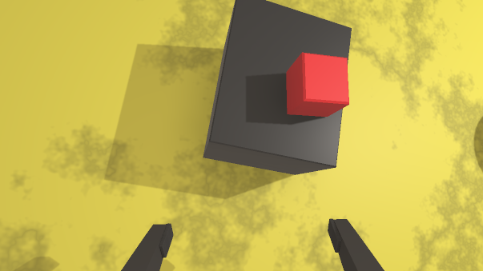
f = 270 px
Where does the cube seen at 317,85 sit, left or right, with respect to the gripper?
Relative to the gripper, the cube seen at 317,85 is on the right.
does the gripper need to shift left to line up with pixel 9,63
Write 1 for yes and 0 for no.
1
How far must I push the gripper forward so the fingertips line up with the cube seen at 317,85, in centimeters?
In the pointing direction, the distance still to close between the jaws and the cube seen at 317,85 is 4.1 cm.
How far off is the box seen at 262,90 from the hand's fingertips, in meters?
The box seen at 262,90 lies roughly 0.085 m from the fingertips.
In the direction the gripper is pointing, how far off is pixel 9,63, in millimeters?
The approach-axis offset between the TCP and pixel 9,63 is 112 mm.
